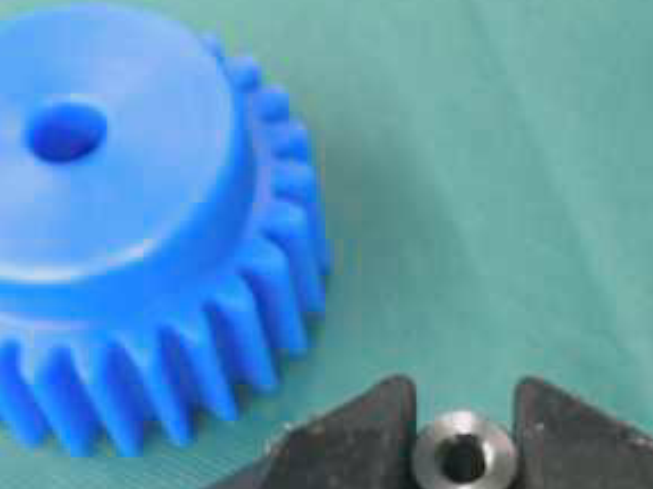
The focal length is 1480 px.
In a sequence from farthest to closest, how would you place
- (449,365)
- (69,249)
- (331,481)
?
1. (449,365)
2. (69,249)
3. (331,481)

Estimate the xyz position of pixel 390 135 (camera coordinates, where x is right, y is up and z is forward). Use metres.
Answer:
(0.013, 0.022, 0.307)

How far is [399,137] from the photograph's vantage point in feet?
1.01

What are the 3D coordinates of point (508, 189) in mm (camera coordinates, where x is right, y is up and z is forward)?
(36, 11, 296)

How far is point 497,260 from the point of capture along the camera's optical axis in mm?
287

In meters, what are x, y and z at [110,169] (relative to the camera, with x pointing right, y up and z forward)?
(-0.036, 0.012, 0.254)

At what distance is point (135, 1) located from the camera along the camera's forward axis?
13.24 inches

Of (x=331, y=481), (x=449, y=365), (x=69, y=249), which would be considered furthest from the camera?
(x=449, y=365)

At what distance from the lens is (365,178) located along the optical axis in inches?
11.87

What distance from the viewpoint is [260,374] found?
0.27 m

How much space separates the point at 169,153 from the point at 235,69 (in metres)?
0.03

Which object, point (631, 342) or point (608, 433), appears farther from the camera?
point (631, 342)

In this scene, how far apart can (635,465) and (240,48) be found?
0.22 m

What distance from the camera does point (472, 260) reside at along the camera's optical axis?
0.944 ft

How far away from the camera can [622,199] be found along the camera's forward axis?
0.29 metres

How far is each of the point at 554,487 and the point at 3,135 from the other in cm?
16.5

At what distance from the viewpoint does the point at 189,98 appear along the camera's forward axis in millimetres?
261

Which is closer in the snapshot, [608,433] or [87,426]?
[608,433]

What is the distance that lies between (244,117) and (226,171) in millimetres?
16

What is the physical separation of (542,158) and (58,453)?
111mm

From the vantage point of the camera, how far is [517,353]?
0.901ft

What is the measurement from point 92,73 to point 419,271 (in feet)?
0.23
